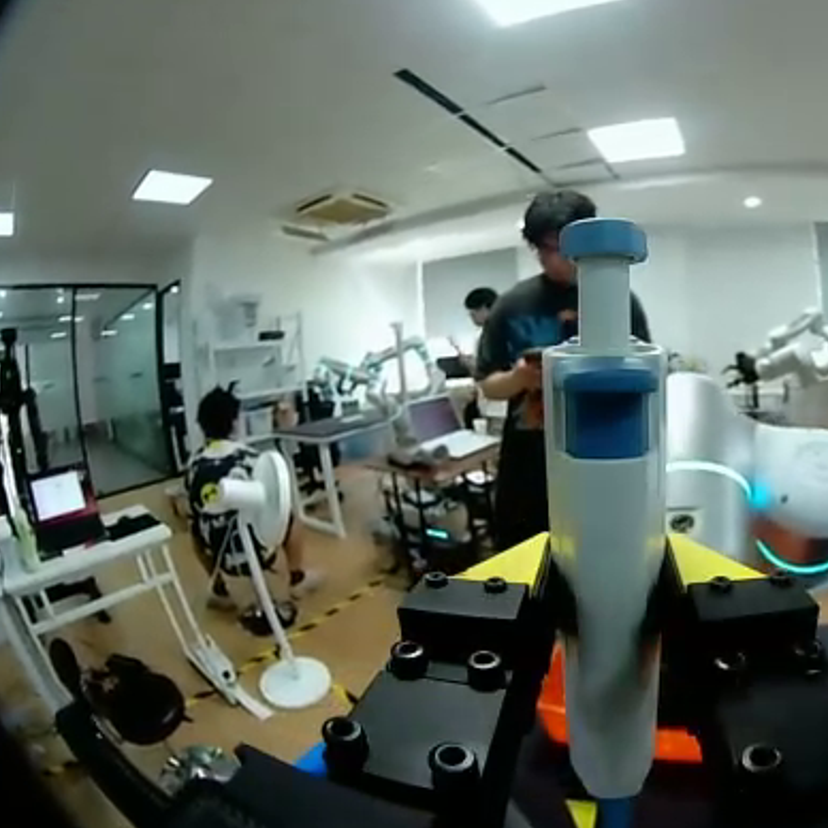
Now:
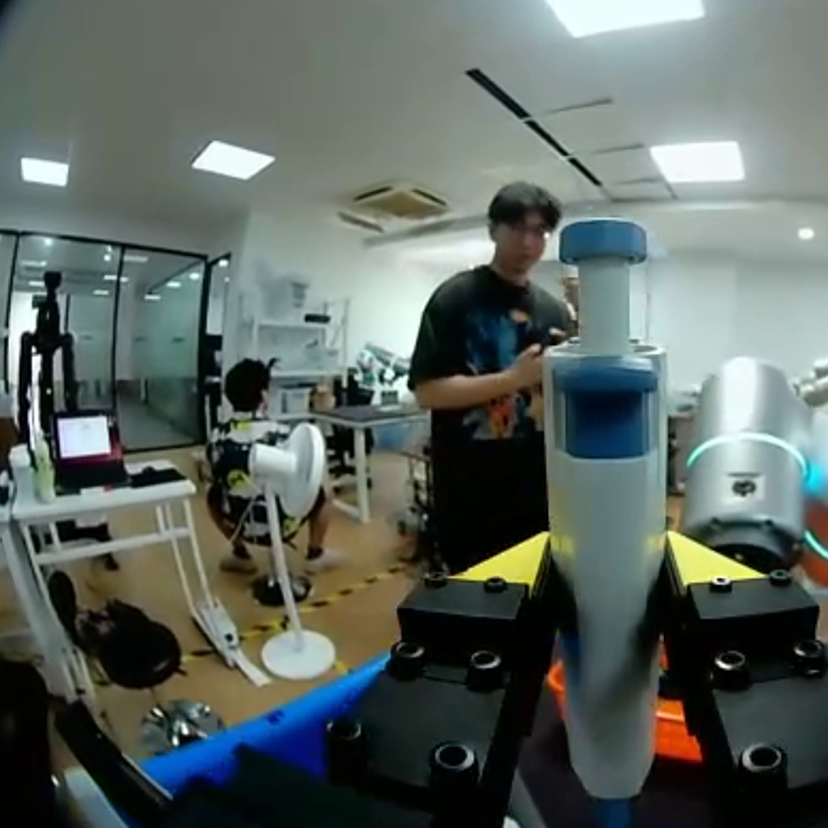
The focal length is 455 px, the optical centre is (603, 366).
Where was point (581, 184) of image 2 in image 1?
[520, 173]
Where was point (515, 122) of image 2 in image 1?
[448, 118]
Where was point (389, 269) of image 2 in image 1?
[337, 277]
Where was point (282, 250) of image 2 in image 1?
[230, 271]
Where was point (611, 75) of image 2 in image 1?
[541, 62]
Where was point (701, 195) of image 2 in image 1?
[642, 172]
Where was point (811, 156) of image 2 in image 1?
[752, 126]
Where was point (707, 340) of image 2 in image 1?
[661, 318]
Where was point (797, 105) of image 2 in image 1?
[733, 77]
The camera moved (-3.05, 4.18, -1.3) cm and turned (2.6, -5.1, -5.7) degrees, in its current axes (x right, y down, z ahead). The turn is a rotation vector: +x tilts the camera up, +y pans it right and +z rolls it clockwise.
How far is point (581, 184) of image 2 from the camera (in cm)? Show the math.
Same point in image 1: (520, 173)
Lens distortion: too large to triangulate
Estimated depth ≈ 353.7 cm
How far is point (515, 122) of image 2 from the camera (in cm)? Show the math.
Same point in image 1: (448, 118)
Lens distortion: too large to triangulate
Estimated depth ≈ 246.2 cm
